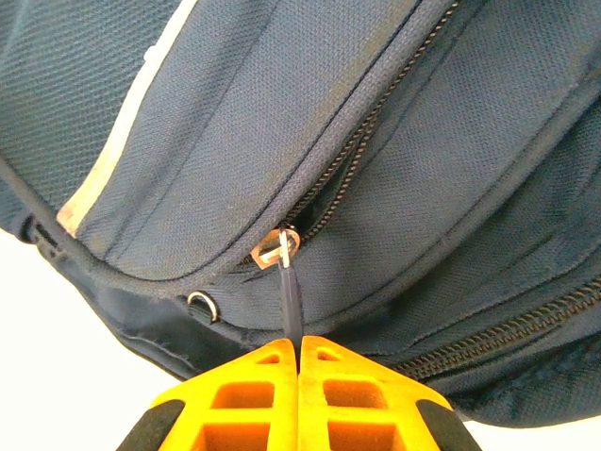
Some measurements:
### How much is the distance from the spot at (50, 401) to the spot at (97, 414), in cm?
approx. 4.1cm

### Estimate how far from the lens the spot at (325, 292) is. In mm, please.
approx. 107mm

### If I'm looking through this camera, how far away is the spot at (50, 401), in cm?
approx. 22.7cm

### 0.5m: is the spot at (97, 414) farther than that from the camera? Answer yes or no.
no

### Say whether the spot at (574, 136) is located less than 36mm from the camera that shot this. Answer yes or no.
no

